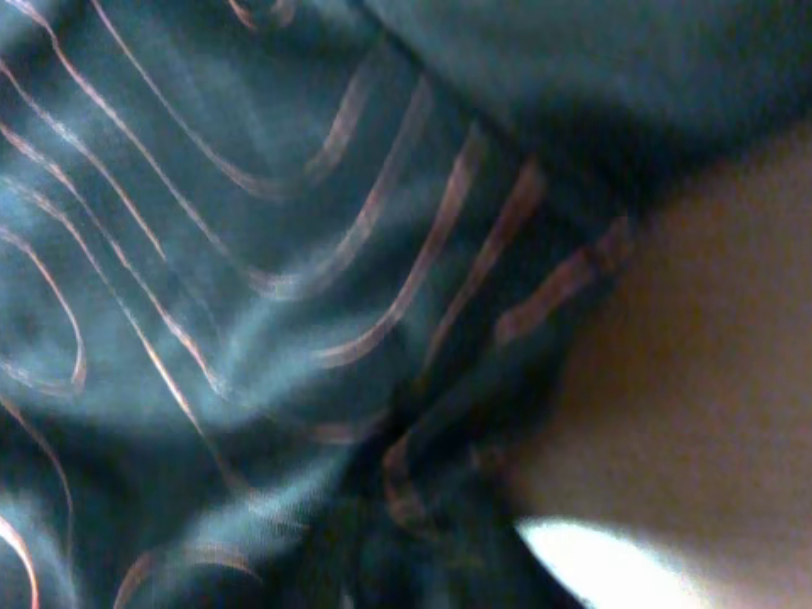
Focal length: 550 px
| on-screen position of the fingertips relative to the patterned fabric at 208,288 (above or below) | Below. |
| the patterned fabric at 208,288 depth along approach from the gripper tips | 1.2 in. |
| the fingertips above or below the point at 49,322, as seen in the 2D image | Below. |
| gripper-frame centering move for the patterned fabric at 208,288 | 1.6 in left and 1.1 in up. |
